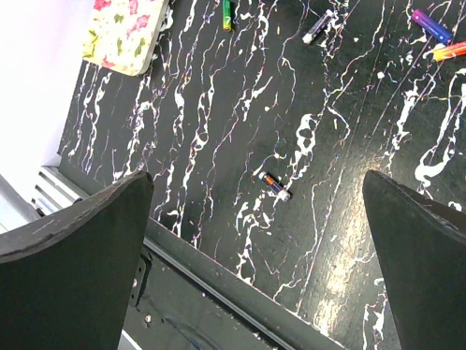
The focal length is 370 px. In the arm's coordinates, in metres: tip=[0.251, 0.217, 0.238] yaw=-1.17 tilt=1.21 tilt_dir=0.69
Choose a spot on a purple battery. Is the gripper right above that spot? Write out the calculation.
Purple battery: pixel (420, 17)
Where the gripper would land: (416, 202)
Error right in the image ≈ 0.026 m
Error up in the image ≈ 0.164 m
Image right, in the arm's axes = (cos(yaw), sin(yaw)) = (cos(-1.17), sin(-1.17)) = (0.390, -0.921)
Image up, in the arm's axes = (-sin(yaw), cos(yaw)) = (0.921, 0.390)
Move = error right * image right + error up * image up = 0.026 * (0.390, -0.921) + 0.164 * (0.921, 0.390) = (0.161, 0.040) m
Target = tip + move = (0.251, 0.217) + (0.161, 0.040) = (0.412, 0.257) m
Length of the move = sqrt(0.161^2 + 0.040^2) = 0.166 m
Lined up (within 0.02 m)? 0.166 >= 0.02, so no
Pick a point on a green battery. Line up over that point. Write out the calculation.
Green battery: pixel (226, 14)
Where the gripper would land: (416, 202)
Error right in the image ≈ -0.206 m
Error up in the image ≈ 0.251 m
Image right, in the arm's axes = (cos(yaw), sin(yaw)) = (cos(-1.17), sin(-1.17)) = (0.390, -0.921)
Image up, in the arm's axes = (-sin(yaw), cos(yaw)) = (0.921, 0.390)
Move = error right * image right + error up * image up = -0.206 * (0.390, -0.921) + 0.251 * (0.921, 0.390) = (0.151, 0.288) m
Target = tip + move = (0.251, 0.217) + (0.151, 0.288) = (0.402, 0.505) m
Length of the move = sqrt(0.151^2 + 0.288^2) = 0.325 m
Already lined up (within 0.02 m)? 0.325 >= 0.02, so no
